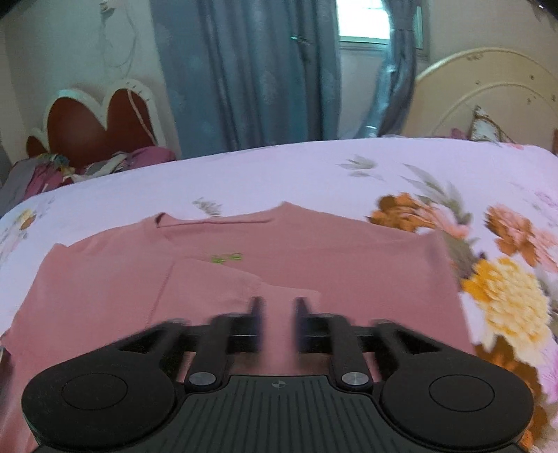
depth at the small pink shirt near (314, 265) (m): 0.238
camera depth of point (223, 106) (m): 1.123
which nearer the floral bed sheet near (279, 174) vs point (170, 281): point (170, 281)
